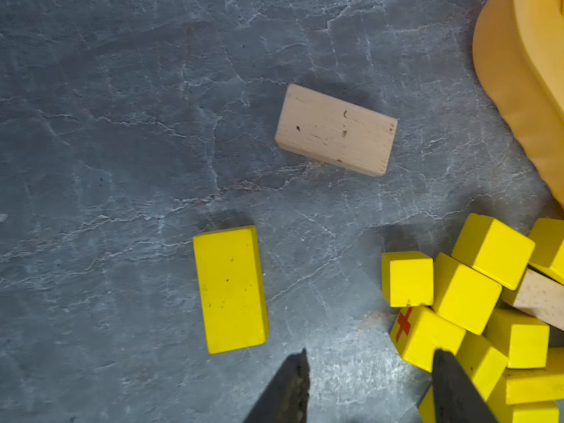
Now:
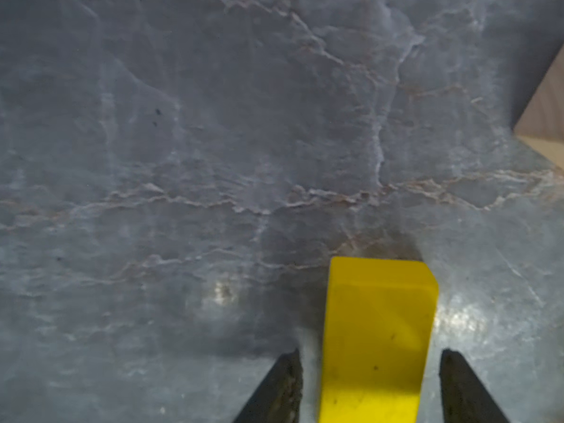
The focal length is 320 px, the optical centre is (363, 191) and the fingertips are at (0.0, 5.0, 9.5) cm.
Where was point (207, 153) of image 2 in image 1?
[127, 193]
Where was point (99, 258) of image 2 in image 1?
[79, 260]
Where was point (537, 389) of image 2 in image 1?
[353, 291]
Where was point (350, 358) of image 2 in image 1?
[212, 277]
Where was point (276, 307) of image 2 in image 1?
[177, 269]
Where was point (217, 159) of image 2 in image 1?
[133, 195]
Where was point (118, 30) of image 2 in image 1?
[79, 148]
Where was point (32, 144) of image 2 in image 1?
[43, 208]
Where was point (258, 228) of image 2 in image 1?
[159, 226]
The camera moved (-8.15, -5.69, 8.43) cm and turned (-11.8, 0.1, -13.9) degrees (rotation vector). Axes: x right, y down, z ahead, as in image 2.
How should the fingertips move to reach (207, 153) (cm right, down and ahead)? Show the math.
In image 1: (127, 193)
Lens distortion: small
Corrected for the turn = (127, 193) rotated by (11.8, -0.1, 13.9) degrees = (132, 67)
Parallax in y = 67 − 153 = -86 px
Pixels from centre = 67 − 191 = -124 px
Depth = (focal length × move down − pixels from centre × move ahead) / parallax = (320 × (-5.69) − (-124) × 8.43) / (-86) = (-1820.8 − (-1045.32)) / (-86) = -775.48 / (-86) = 9.0 cm
Right of the camera = (x − centre x) × depth / focal length = (207 − 363) × 9.0 / 320 = -4.4 cm
Down from the camera = (y − centre y) × depth / focal length = (153 − 191) × 9.0 / 320 = -1.1 cm
Offset = (right, down, depth) − fingertips = (-4.4, -1.1, 9.0) − (0.0, 5.0, 9.5) = (-4.4, -6.1, -0.5) cm
Between the fingers? no
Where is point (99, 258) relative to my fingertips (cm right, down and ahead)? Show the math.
In image 1: (79, 260)
Lens distortion: small
Corrected for the turn = (79, 260) rotated by (11.8, -0.1, 13.9) degrees = (78, 124)
Parallax in y = 124 − 258 = -134 px
Pixels from centre = 124 − 191 = -67 px
Depth = (focal length × move down − pixels from centre × move ahead) / parallax = (320 × (-5.69) − (-67) × 8.43) / (-134) = (-1820.8 − (-564.81)) / (-134) = -1255.99 / (-134) = 9.4 cm
Right of the camera ≈ -7.8 cm
Down from the camera ≈ 1.8 cm
Offset = (right, down, depth) − fingertips = (-7.8, 1.8, 9.4) − (0.0, 5.0, 9.5) = (-7.8, -3.2, -0.1) cm
Between the fingers? no
